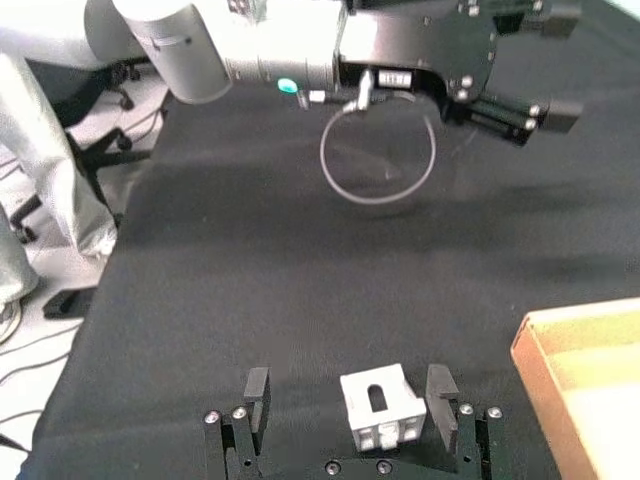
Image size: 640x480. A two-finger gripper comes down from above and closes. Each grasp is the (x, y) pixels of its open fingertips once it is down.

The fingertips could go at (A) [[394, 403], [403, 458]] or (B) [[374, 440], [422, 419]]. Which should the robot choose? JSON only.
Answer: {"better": "A", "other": "finger_hits_object"}

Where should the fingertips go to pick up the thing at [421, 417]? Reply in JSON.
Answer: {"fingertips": [[377, 404], [395, 465]]}

